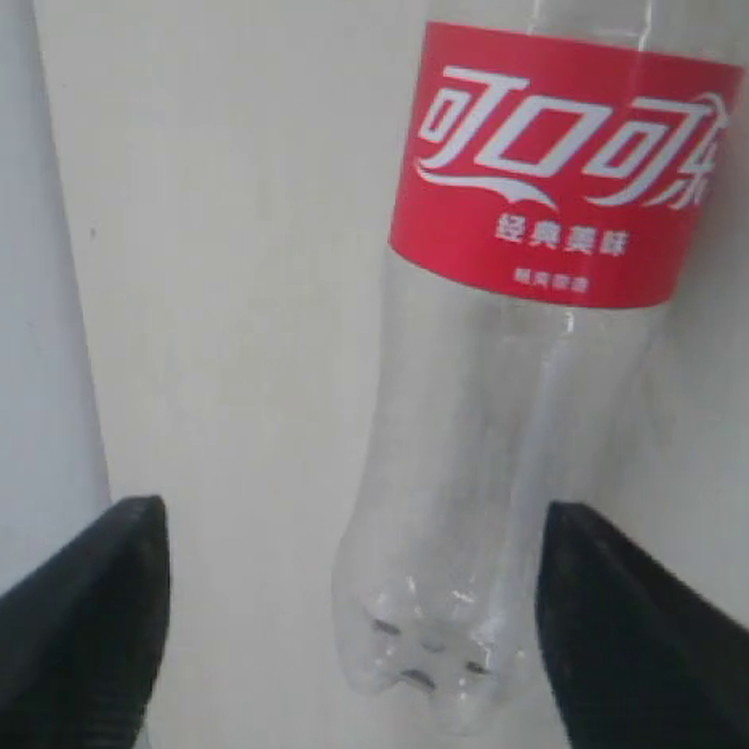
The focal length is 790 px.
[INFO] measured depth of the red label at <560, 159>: 14 centimeters
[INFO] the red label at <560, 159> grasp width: 6 centimeters
